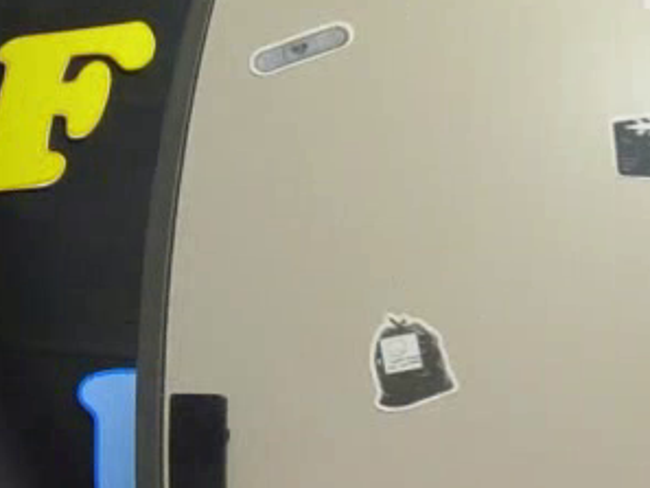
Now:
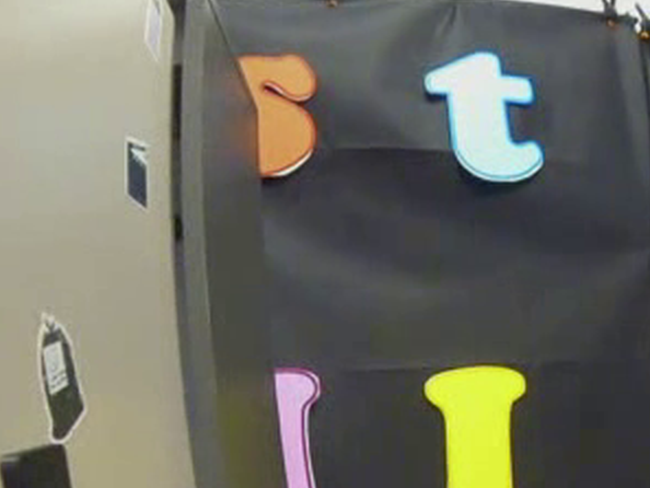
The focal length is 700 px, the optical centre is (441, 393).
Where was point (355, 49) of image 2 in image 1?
out of view
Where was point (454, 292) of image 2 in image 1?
out of view
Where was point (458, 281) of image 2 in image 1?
out of view
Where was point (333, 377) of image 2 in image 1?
out of view
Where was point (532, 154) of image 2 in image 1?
out of view
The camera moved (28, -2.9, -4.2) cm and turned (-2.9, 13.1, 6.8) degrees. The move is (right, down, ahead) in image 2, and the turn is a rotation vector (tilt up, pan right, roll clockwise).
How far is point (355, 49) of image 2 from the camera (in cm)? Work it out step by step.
Match in image 1: out of view, so can't triangulate
Estimated depth: about 105.6 cm
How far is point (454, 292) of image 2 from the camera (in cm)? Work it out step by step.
Match in image 1: out of view, so can't triangulate
Estimated depth: about 110.1 cm
